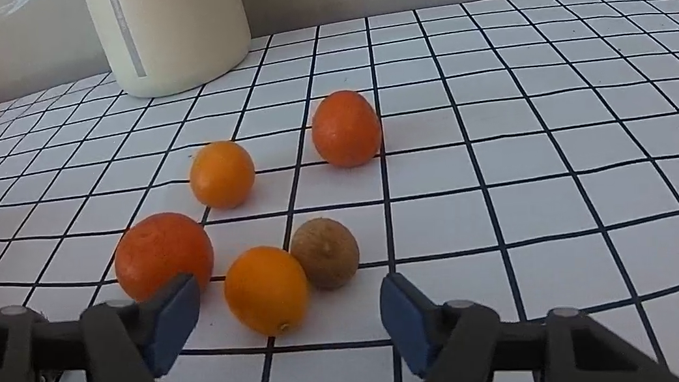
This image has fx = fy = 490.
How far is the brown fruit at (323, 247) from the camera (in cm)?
18.9
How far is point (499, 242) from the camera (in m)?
0.185
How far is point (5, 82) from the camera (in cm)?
56.2
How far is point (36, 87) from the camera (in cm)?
56.0
